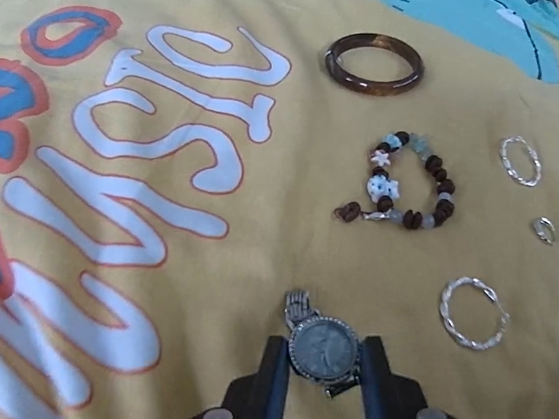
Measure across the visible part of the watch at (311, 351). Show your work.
True span ≈ 2.2 cm
Opposite edges: (295, 372), (338, 319)
Span in the image = √((338 - 295)² + (372 - 319)²) = 68 px
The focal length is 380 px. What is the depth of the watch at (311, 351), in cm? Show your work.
Depth = focal length × true span / span in the image = 380 × 2.2 / 68 = 12.3 cm
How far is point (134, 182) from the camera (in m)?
0.163
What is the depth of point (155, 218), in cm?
15.7
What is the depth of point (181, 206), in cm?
16.6
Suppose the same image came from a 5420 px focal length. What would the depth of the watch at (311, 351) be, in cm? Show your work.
Depth = focal length × true span / span in the image = 5420 × 2.2 / 68 = 175.4 cm
